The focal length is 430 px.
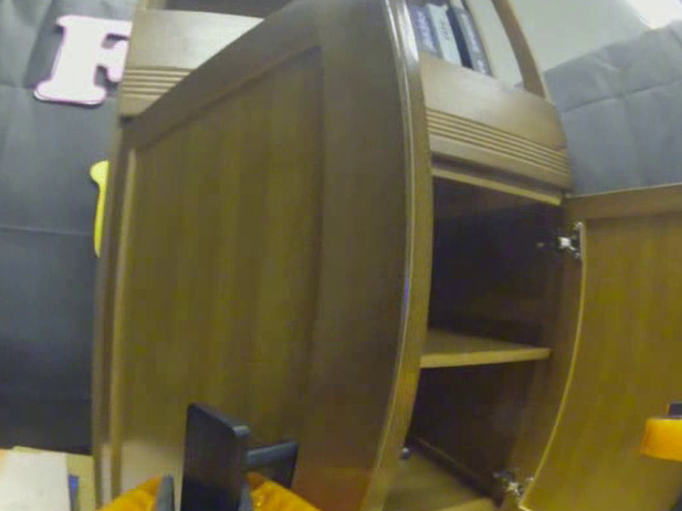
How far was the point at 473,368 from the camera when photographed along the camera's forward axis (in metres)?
0.708

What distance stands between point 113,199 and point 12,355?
1.946 ft

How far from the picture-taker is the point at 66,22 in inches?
30.58

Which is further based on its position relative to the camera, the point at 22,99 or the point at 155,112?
the point at 22,99

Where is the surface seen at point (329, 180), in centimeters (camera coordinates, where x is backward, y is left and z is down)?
(-16.9, 0.4, -3.4)

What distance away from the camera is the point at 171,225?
0.269 metres

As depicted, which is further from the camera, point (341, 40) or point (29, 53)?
point (29, 53)

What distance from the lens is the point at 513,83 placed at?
631 millimetres

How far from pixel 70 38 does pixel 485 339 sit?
1187 mm

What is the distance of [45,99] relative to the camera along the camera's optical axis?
2.411 feet

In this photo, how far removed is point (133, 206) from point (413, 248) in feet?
0.863

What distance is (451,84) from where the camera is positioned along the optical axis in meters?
0.483

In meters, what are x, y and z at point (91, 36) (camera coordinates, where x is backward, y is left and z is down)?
(-0.812, 0.579, -0.674)

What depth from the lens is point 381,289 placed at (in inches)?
5.93

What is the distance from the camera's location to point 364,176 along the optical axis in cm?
15.9

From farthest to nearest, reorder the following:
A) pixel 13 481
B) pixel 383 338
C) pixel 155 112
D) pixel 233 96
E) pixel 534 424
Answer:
pixel 534 424 > pixel 13 481 > pixel 155 112 > pixel 233 96 > pixel 383 338

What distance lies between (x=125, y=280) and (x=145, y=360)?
0.083 meters

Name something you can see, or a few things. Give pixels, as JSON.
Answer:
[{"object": "dark flat handle", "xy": [214, 452]}]
